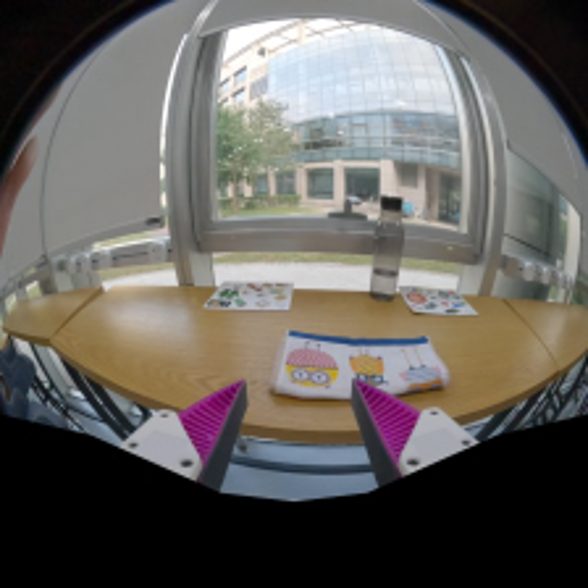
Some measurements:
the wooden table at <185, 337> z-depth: 42 centimetres
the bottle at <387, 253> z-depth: 49 centimetres
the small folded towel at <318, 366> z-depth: 34 centimetres
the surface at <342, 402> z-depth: 29 centimetres
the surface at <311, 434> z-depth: 25 centimetres
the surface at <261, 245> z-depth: 66 centimetres
